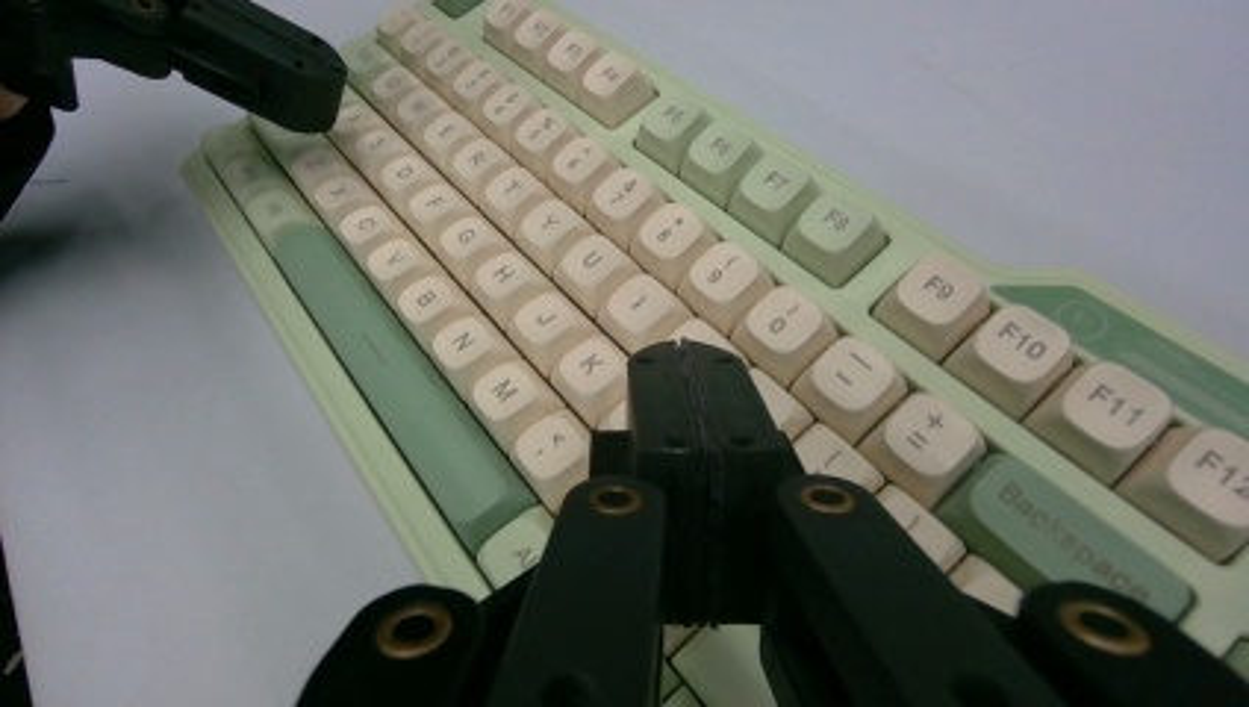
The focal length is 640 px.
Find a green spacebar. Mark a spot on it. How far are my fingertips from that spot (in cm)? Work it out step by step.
Where the fingertips would meet: pixel (674, 390), depth ~ 11.2 cm
Green spacebar: pixel (469, 478), depth ~ 14.1 cm
Forward = object depth - fingertip depth = 14.1 - 11.2 = 2.9 cm
Right of the fingertips ~ -4.3 cm
Down from the fingertips ~ 2.1 cm
Straight-line distance = sqrt(forward**2 + right**2 + down**2) = sqrt(2.9**2 + (-4.3)**2 + 2.1**2) = 5.6 cm
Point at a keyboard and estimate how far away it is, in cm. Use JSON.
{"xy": [540, 216], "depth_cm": 17.5}
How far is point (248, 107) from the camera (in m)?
0.182
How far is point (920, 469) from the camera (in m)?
0.121
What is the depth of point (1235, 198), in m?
0.181
